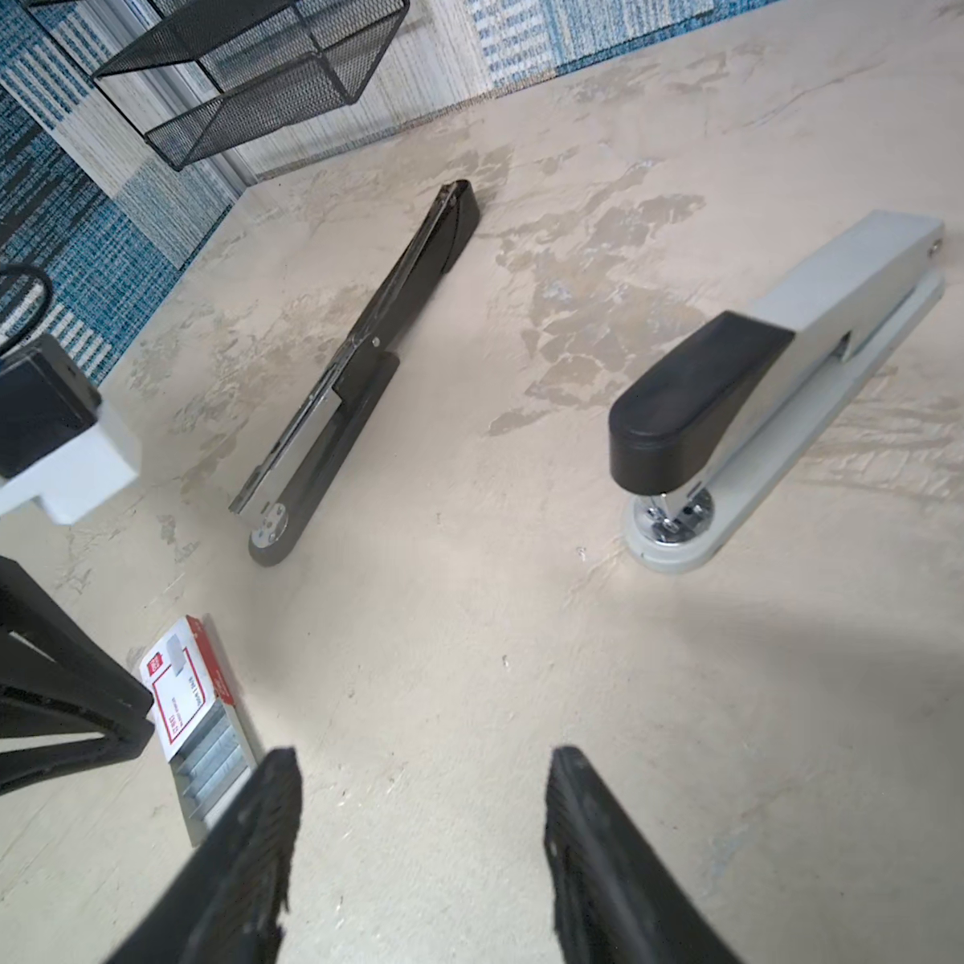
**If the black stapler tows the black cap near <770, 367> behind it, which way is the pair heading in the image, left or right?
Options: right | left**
left

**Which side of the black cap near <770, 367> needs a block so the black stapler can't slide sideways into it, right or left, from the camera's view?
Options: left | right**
left

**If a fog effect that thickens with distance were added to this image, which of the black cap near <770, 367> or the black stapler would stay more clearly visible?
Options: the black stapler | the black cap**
the black cap

